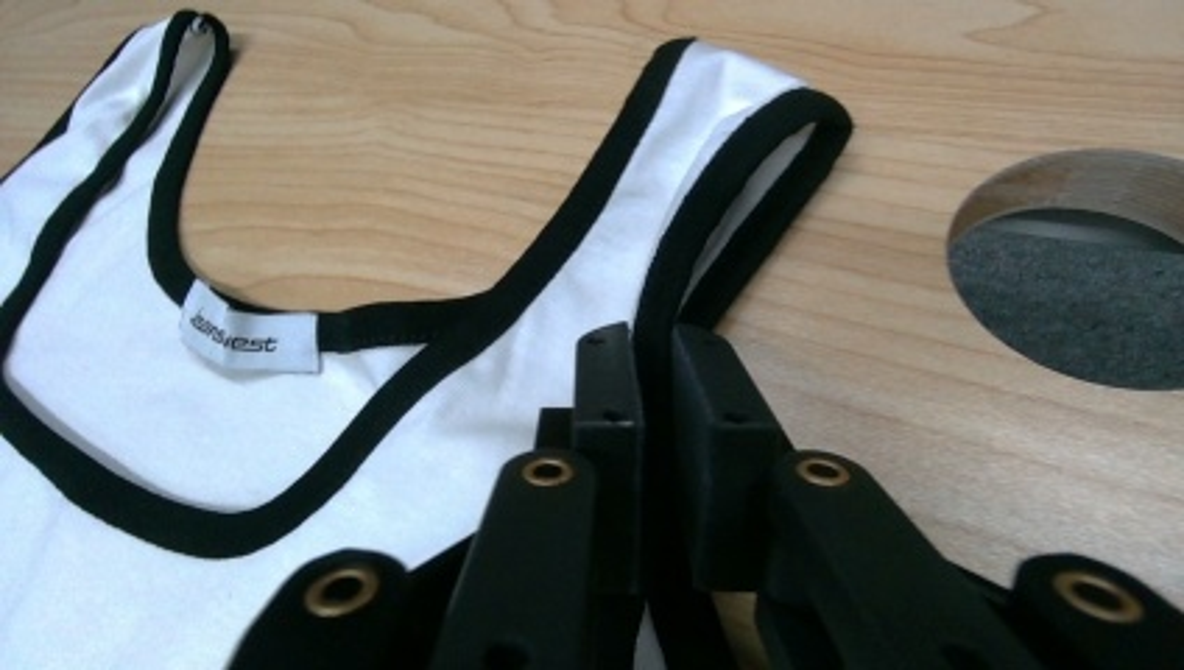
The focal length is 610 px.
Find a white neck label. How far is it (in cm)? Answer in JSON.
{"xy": [244, 341], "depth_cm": 14.7}
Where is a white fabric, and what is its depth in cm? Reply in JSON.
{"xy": [210, 434], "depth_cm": 13.8}
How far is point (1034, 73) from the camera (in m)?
0.13
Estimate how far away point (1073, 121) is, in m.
0.12
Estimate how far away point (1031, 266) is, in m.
0.11
